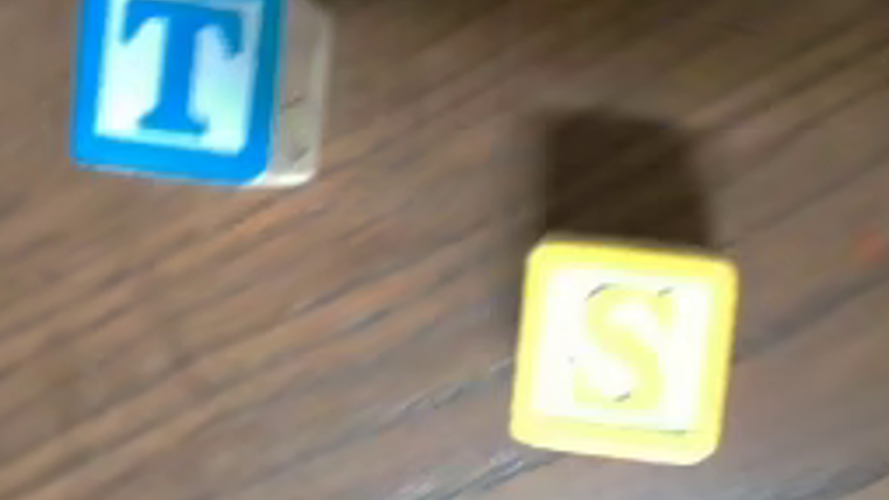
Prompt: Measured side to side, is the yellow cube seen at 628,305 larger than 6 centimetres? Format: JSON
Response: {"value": false}

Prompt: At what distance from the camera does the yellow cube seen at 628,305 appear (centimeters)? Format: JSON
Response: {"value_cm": 16.5}

